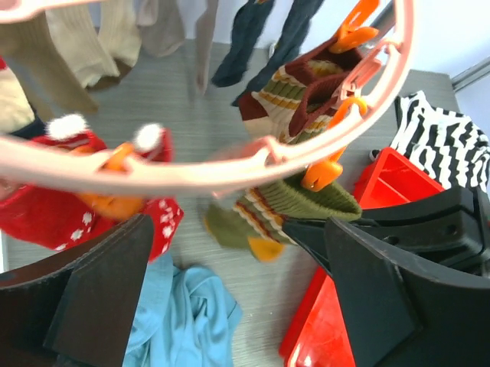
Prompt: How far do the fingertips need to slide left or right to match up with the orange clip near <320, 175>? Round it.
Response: 2 inches right

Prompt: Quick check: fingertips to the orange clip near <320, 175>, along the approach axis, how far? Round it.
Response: 2 inches

